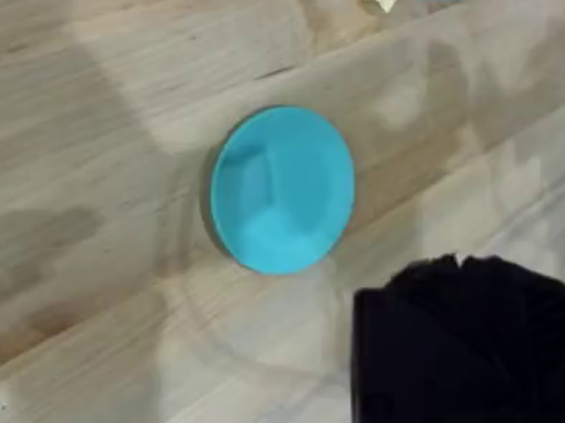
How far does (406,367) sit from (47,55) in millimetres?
241

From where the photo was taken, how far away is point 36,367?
0.989 feet

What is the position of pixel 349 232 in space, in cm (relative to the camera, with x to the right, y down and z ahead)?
(5.3, 1.6, 40.7)

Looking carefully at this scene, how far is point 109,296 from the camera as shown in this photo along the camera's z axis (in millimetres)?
316

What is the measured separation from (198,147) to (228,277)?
89 millimetres

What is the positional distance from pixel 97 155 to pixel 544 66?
439 mm

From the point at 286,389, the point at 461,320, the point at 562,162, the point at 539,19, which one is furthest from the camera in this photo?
the point at 562,162

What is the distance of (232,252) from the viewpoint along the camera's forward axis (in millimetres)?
344

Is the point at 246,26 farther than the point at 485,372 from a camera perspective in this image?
Yes

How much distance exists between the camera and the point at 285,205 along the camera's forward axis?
365mm

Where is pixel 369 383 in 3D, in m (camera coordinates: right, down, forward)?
(0.022, 0.044, 0.129)

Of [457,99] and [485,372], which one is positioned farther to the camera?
[457,99]

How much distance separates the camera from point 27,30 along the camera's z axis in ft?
0.896

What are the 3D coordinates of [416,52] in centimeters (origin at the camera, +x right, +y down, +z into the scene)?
(10.8, -12.8, 41.3)

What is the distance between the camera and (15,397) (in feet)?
0.979

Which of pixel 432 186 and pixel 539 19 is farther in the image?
pixel 539 19

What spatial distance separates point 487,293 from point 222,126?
21.8 cm

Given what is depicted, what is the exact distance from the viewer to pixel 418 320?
0.488 ft

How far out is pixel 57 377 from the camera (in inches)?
12.15

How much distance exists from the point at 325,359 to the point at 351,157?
163mm

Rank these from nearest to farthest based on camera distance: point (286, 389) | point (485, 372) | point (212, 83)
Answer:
point (485, 372) → point (212, 83) → point (286, 389)

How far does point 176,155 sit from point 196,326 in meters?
0.113

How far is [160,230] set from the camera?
1.068ft
